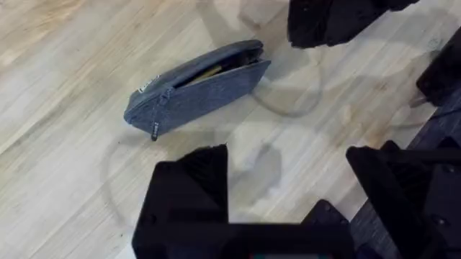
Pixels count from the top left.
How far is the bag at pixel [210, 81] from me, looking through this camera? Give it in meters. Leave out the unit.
0.359
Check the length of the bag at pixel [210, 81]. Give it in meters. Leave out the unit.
0.223
